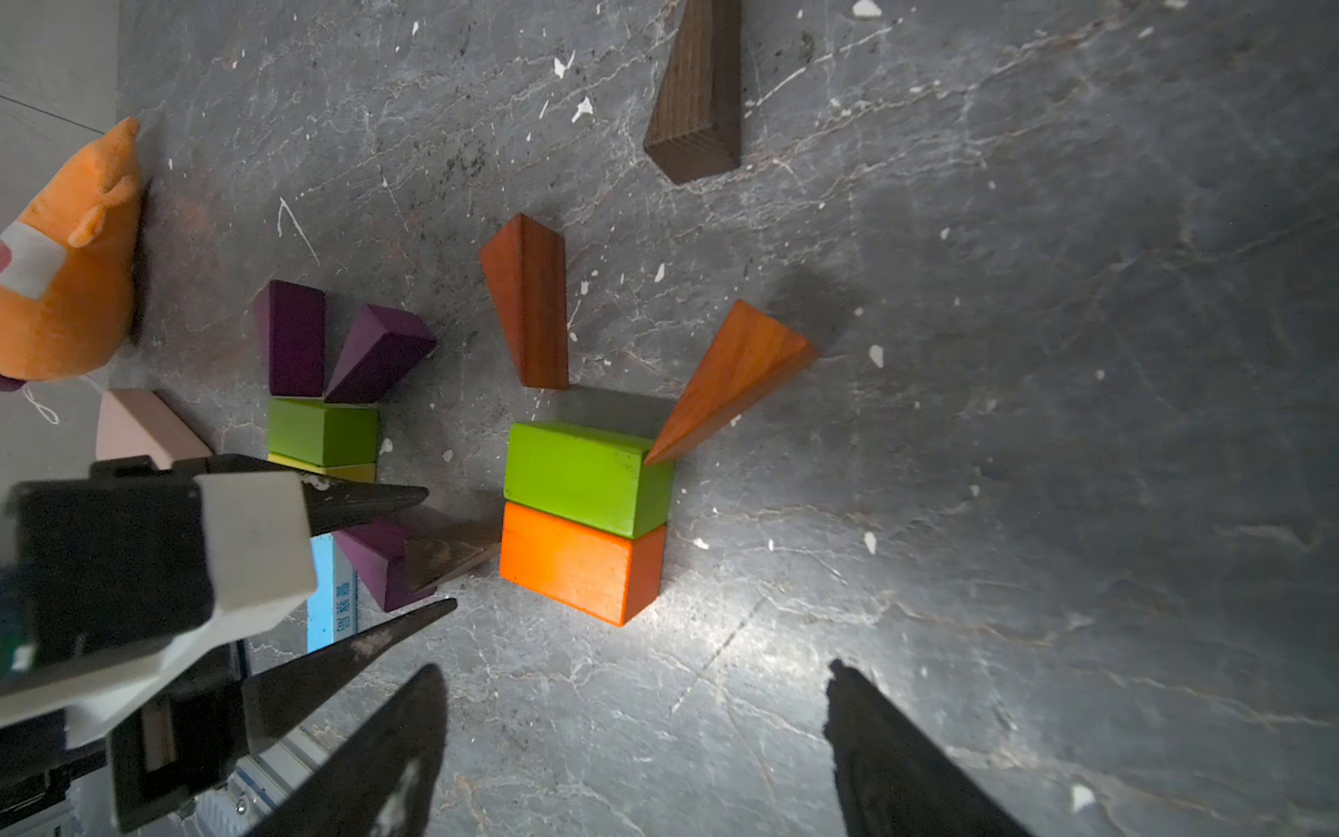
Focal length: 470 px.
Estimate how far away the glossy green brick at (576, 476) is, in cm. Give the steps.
Real size: about 6.6 cm
Edge pixels: (507, 463), (671, 494)
Size in pixels = sqrt((671 - 507)^2 + (494 - 463)^2) = 167 px
Depth = focal length * real size / size in pixels = 470 * 6.6 / 167 = 18.6 cm
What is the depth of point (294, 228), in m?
0.319
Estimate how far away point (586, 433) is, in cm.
18.4
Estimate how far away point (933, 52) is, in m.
0.145
